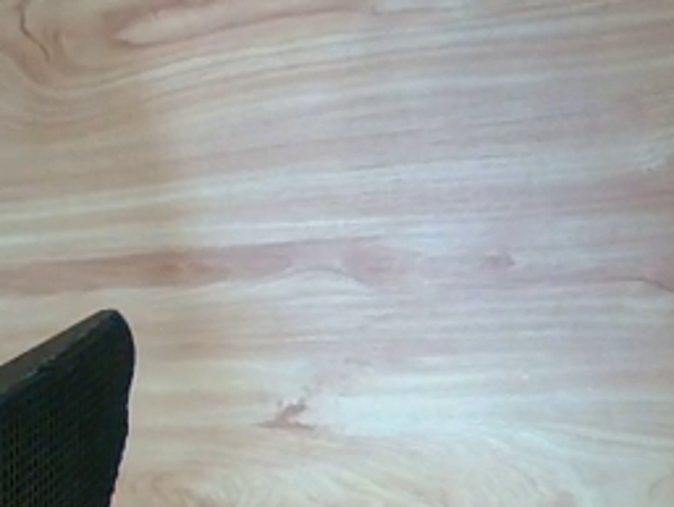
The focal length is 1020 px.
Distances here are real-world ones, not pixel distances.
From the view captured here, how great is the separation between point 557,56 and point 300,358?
0.498 feet

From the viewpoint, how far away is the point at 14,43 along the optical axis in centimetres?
40.9

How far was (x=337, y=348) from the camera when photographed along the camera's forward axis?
38.3 cm

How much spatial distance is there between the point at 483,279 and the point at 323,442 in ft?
0.319

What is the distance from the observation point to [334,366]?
38.6cm

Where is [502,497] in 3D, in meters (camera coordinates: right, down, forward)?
(0.061, 0.088, 0.371)

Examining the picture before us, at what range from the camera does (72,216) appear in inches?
16.58

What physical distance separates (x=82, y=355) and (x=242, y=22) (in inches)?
9.76

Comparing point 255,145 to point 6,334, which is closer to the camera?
point 255,145

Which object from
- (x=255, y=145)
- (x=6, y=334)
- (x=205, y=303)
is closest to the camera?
(x=255, y=145)

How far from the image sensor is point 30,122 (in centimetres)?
41.6

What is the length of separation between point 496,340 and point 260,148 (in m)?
0.110

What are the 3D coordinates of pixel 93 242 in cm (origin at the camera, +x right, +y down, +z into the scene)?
(-9.7, -0.5, 42.0)

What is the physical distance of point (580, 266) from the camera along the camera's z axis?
33.3 centimetres

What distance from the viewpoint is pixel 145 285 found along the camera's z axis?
0.414 m

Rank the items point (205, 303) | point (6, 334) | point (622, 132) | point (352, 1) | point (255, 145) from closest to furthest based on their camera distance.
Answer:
point (622, 132) → point (352, 1) → point (255, 145) → point (205, 303) → point (6, 334)

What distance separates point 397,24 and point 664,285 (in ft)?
0.404

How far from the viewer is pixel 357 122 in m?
0.353

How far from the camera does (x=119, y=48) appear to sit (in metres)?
0.388

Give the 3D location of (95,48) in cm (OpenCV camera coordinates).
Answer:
(-9.1, -7.8, 39.3)

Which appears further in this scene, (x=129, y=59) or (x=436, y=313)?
(x=129, y=59)

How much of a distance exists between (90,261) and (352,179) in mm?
125

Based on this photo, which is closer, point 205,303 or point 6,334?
point 205,303
